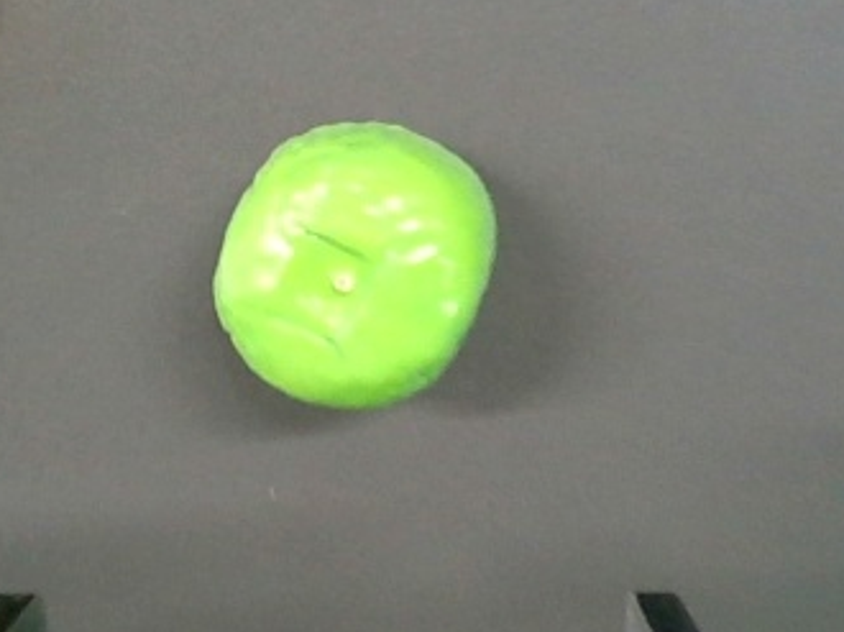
gripper opening for the green apple:
6 cm
camera depth of the green apple:
23 cm
